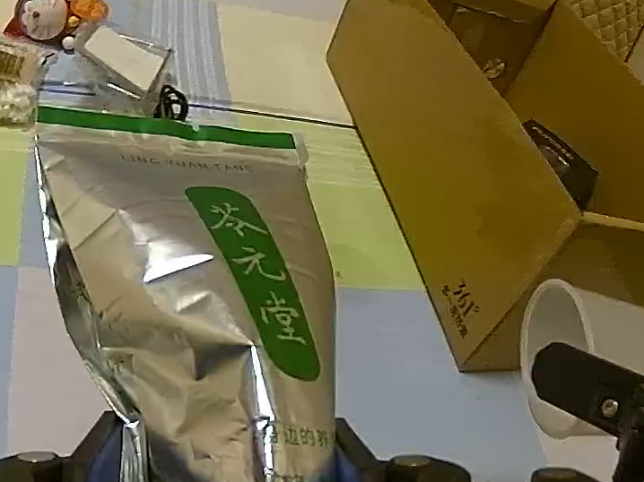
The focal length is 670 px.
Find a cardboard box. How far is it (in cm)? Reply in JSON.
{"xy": [487, 219], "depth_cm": 36.0}
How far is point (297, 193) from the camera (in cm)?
17.5
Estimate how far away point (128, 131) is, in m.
0.172
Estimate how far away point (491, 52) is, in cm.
60.2
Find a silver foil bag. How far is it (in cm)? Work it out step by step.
Location: (188, 260)
Opposite edges: (87, 366), (333, 339)
Apparent size = √((333 - 87)² + (366 - 339)²) = 247 px
Actual size ≈ 5.3 cm
Distance = focal length · actual size / apparent size = 670 · 5.3 / 247 = 14.4 cm
